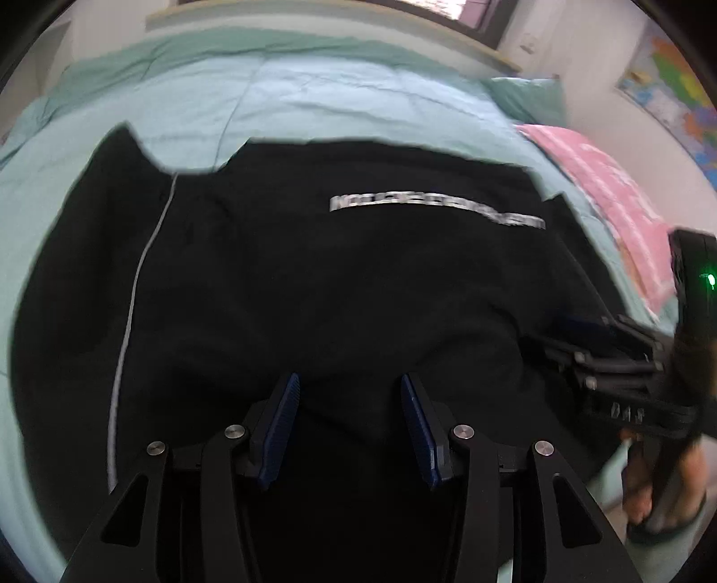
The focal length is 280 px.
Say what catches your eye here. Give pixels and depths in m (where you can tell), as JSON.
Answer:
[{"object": "wall map", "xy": [671, 76]}, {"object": "pink blanket", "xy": [617, 210]}, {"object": "large black garment", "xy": [359, 278], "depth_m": 0.131}, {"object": "green pillow", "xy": [529, 96]}, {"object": "pale green bed", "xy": [313, 104], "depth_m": 0.361}]

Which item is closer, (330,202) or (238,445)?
(238,445)

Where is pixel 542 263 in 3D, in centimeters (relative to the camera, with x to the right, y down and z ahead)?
(13.6, -3.2, 16.2)

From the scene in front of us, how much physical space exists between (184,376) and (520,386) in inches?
6.38

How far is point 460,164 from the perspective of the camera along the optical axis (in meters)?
0.181

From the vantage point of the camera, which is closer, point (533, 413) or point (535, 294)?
point (533, 413)

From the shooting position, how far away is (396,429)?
106mm

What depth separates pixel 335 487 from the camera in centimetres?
9.5

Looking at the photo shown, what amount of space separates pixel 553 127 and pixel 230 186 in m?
0.967

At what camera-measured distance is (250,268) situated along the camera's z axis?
0.415ft

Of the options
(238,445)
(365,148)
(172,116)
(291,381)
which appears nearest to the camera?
(238,445)

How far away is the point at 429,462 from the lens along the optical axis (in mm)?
65

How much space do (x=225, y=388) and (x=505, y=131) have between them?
2.666 feet

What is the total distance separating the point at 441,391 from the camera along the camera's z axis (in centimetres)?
11.5

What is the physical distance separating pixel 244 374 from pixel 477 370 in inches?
4.16

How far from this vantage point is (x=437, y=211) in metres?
0.149

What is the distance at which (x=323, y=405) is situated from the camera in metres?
0.110

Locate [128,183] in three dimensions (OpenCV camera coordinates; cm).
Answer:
(-15.0, -8.4, 12.8)
